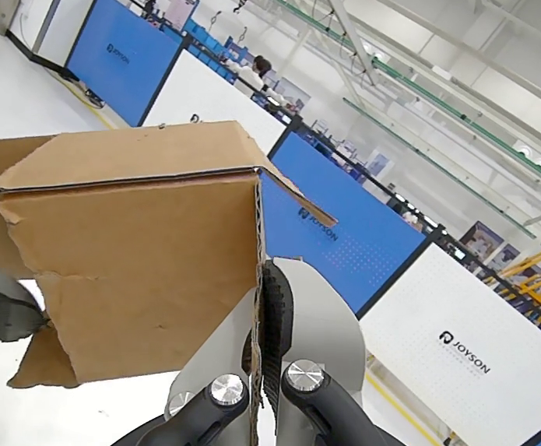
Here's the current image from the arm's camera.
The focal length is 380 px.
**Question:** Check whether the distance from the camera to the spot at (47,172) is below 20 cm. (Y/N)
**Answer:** Y.

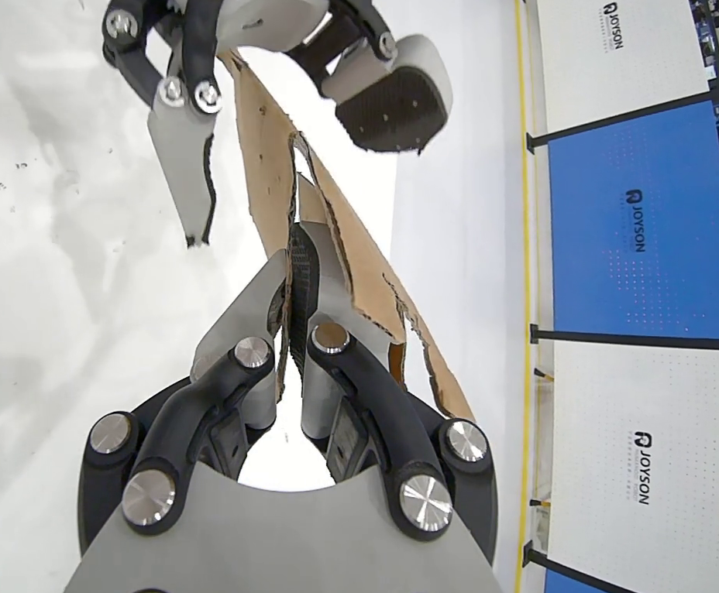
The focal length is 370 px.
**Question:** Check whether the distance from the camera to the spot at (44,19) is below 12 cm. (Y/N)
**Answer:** N.

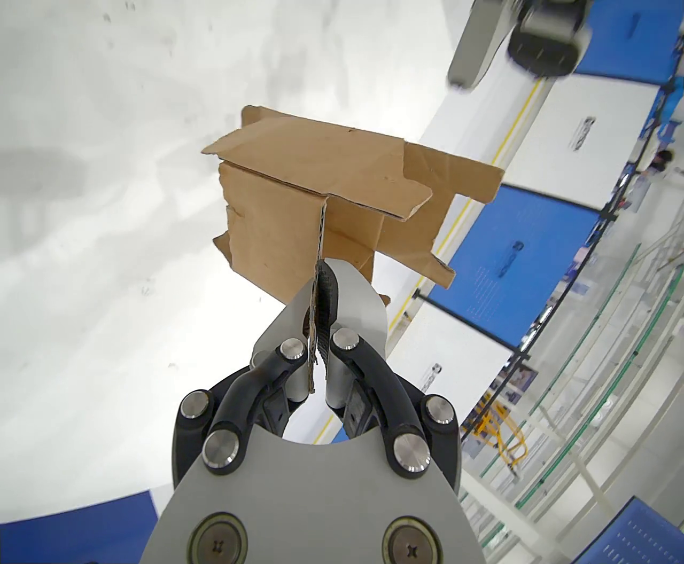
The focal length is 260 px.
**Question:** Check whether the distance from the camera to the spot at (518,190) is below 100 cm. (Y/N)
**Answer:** N.

